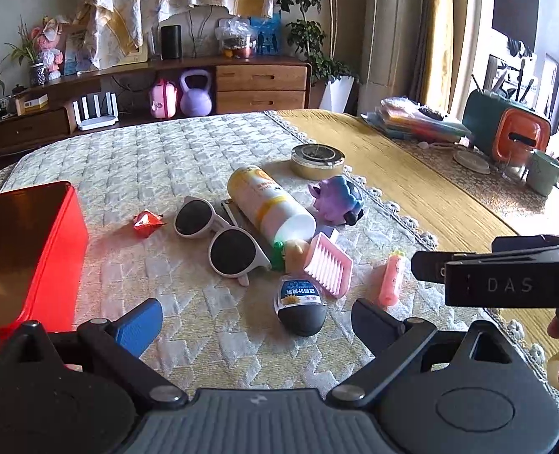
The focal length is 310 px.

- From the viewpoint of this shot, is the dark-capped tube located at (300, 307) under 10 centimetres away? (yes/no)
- No.
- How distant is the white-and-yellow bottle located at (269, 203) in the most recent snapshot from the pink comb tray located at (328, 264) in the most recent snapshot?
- Approximately 7 centimetres.
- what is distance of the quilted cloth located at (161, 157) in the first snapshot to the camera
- Approximately 44 centimetres.
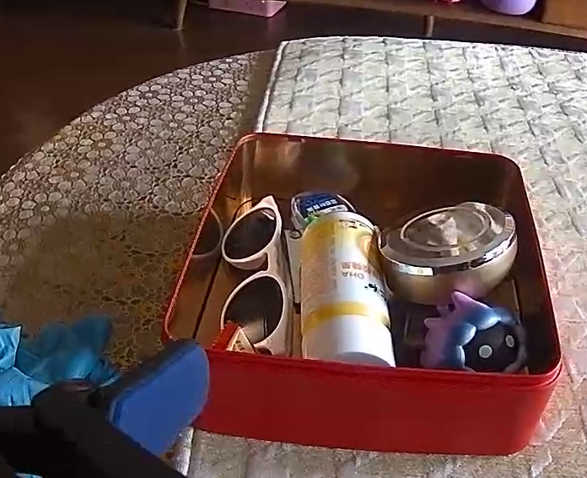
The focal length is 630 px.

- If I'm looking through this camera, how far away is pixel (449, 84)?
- Approximately 59 centimetres.
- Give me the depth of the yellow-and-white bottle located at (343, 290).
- Approximately 31 centimetres.
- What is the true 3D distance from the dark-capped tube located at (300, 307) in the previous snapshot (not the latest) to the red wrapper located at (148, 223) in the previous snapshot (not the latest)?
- Approximately 16 centimetres.
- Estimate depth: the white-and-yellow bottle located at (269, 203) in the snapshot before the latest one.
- Approximately 28 centimetres.
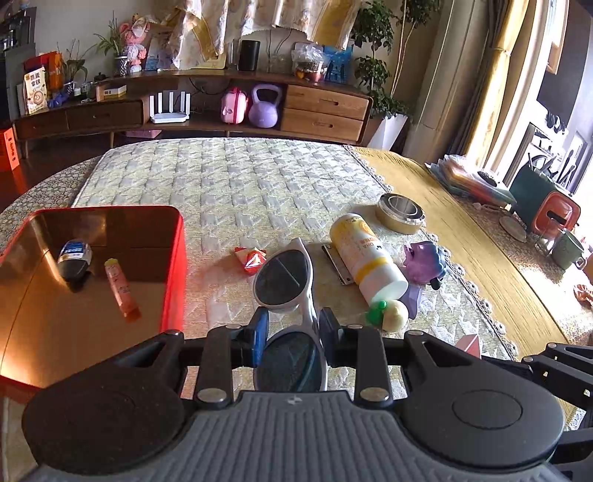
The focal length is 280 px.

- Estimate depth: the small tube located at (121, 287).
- Approximately 21 centimetres.
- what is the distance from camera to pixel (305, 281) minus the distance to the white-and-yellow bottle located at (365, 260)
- Approximately -12 centimetres.
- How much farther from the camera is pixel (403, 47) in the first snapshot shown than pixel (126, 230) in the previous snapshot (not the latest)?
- 105 centimetres.
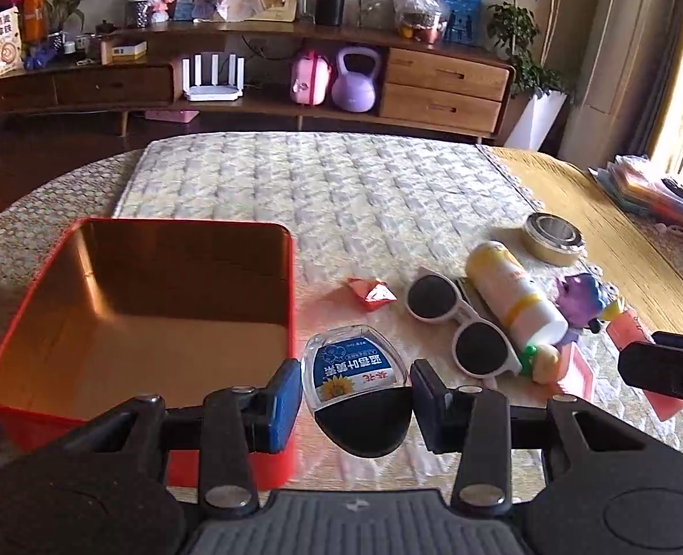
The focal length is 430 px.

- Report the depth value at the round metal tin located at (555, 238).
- Approximately 44 centimetres.
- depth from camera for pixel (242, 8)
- Approximately 153 centimetres.
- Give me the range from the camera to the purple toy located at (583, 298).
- Approximately 34 centimetres.
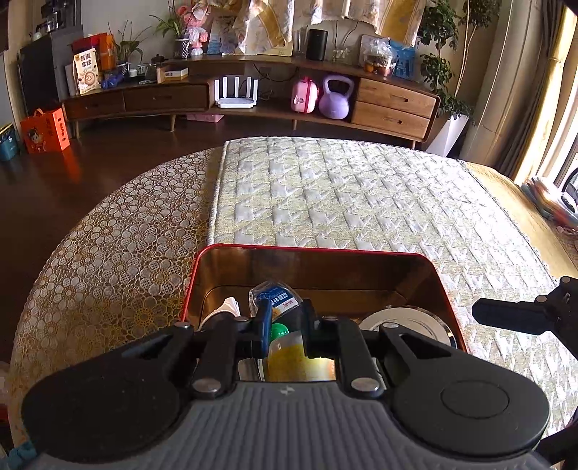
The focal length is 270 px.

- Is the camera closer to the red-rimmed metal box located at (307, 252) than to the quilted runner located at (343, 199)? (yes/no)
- Yes.
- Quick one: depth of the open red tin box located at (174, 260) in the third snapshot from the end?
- Approximately 19 centimetres.
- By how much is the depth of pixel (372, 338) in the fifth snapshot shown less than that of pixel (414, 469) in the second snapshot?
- 20 centimetres.
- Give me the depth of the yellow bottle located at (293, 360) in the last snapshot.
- Approximately 15 centimetres.
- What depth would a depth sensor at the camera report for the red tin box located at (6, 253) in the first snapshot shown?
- Approximately 24 centimetres.
